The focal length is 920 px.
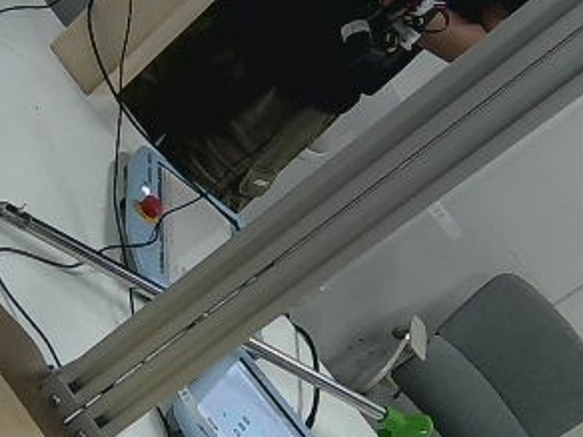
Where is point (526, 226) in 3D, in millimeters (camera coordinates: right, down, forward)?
(615, 22, 2486)

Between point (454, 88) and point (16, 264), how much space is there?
0.544 m

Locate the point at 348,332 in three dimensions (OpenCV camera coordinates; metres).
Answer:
(0.162, 0.328, 2.667)

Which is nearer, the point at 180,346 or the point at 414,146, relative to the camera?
the point at 414,146

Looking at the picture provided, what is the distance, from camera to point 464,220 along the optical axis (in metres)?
2.524

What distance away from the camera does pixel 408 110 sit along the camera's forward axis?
1.864 feet

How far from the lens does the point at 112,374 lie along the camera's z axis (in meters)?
0.648

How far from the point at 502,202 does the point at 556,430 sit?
602 mm

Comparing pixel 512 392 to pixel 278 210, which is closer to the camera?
pixel 278 210

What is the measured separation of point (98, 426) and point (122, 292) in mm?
406

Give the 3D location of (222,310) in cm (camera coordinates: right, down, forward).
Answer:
(-4.6, 6.2, 61.8)

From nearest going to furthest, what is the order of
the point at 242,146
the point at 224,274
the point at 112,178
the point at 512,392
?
the point at 224,274 → the point at 112,178 → the point at 242,146 → the point at 512,392

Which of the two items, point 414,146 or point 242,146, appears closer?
point 414,146

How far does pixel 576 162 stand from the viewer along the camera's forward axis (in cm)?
242.1

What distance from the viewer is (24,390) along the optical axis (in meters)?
0.652

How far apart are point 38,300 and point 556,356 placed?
1.722 meters

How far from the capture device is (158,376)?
0.639 m

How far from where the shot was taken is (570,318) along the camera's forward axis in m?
2.502

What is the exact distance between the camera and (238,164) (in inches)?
66.76

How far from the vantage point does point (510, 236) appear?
8.207 ft

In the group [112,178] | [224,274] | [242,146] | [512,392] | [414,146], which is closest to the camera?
[414,146]

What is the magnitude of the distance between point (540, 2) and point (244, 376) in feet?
2.209

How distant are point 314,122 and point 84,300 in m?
0.798
